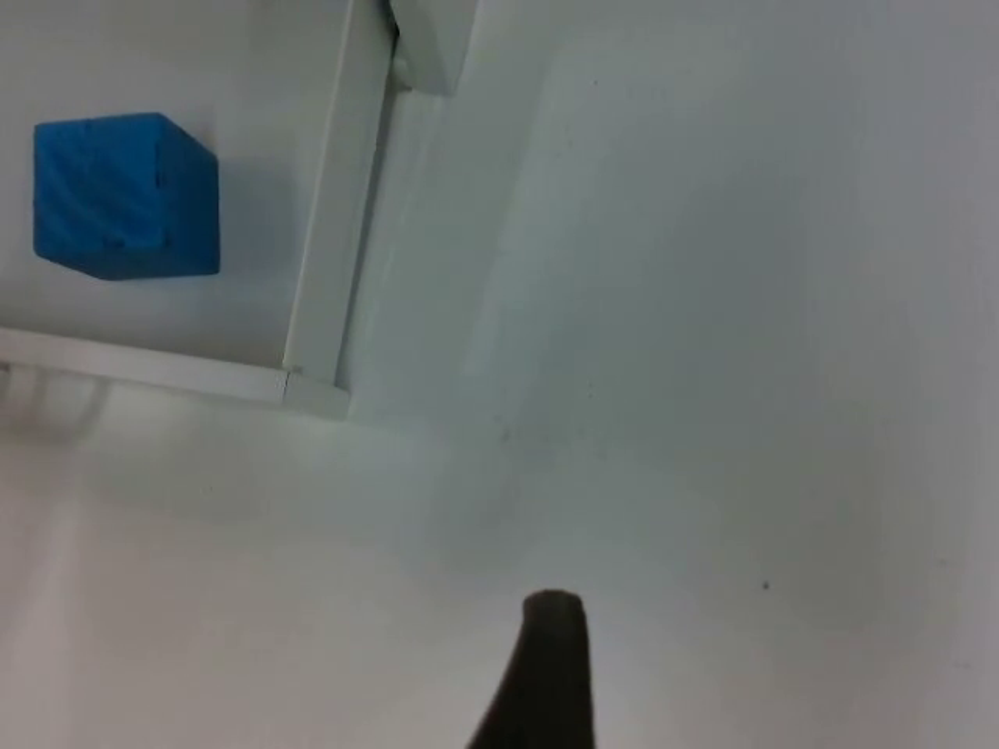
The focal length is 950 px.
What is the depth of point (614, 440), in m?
0.374
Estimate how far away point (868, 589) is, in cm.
35.2
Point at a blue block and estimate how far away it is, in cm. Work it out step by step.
Position in the image: (127, 186)
Endpoints: (35, 196), (217, 196)
Size in pixels = 217 − 35 = 182 px
True size ≈ 6.7 cm
Depth = focal length × true size ÷ size in pixels = 950 × 6.7 ÷ 182 = 35.0 cm
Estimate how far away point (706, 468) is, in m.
0.368
